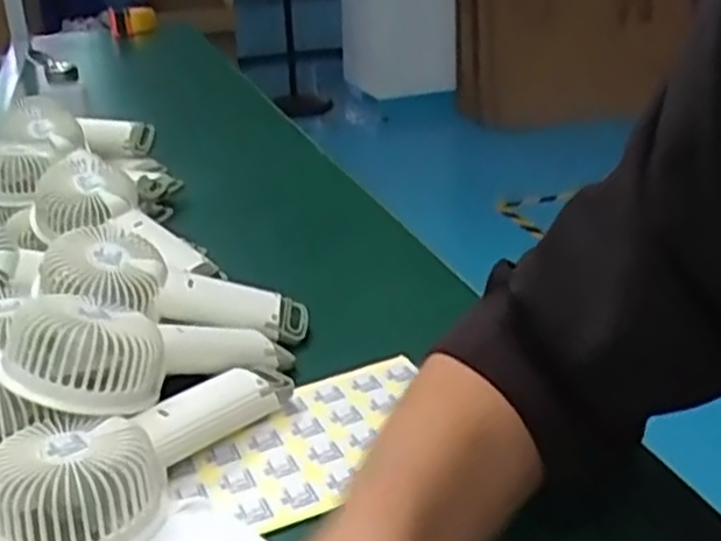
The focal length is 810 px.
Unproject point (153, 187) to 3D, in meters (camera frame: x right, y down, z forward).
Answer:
(-0.194, -0.078, 0.751)

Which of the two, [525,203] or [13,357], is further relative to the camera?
[525,203]

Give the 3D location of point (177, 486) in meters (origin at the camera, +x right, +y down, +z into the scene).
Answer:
(-0.098, 0.116, 0.431)

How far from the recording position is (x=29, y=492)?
1.217 feet

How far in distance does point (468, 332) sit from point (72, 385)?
0.678 feet

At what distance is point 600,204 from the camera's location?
0.347m

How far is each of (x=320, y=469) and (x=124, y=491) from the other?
0.107 metres

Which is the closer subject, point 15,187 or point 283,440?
point 283,440

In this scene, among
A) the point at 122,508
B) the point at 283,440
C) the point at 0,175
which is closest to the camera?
the point at 122,508

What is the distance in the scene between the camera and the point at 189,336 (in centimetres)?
49.8

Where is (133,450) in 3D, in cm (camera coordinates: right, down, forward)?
(-11.6, 9.2, 41.1)

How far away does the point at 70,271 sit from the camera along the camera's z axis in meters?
0.550

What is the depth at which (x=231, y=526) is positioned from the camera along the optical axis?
1.322 feet

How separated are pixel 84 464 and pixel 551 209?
2.336m

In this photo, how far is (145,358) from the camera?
43.9 cm

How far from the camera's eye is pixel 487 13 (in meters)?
2.632

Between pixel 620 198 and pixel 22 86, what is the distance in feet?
3.981

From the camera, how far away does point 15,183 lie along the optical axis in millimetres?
724

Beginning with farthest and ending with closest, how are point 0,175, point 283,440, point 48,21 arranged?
point 48,21, point 0,175, point 283,440

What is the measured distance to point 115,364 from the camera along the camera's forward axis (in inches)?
16.89

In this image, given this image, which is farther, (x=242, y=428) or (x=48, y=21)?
(x=48, y=21)

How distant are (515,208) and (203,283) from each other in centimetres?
207.9

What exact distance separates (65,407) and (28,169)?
15.17 inches
